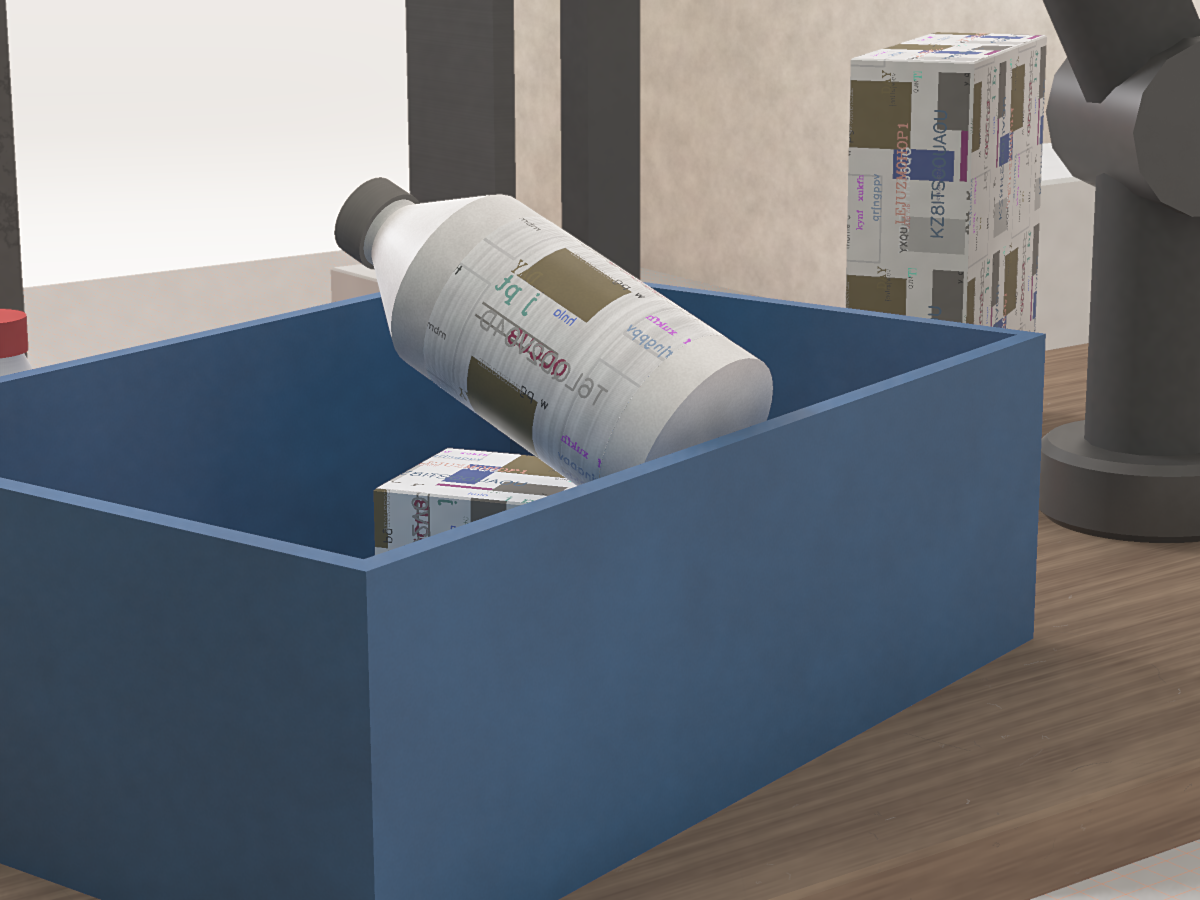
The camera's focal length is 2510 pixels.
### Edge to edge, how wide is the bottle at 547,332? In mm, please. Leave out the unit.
67

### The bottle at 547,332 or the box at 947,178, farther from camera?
box

